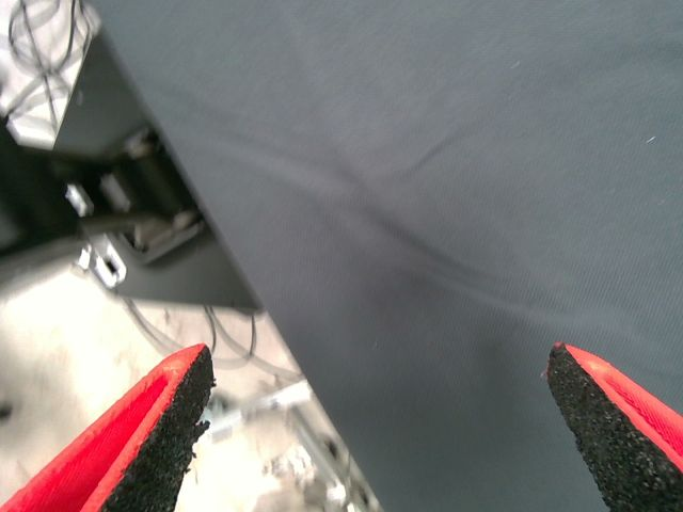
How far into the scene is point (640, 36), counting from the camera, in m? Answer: 0.128 m
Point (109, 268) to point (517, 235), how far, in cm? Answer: 94.1 cm
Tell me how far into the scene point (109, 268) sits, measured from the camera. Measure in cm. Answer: 89.6 cm
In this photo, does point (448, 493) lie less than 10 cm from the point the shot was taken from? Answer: no
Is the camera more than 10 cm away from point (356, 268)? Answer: yes
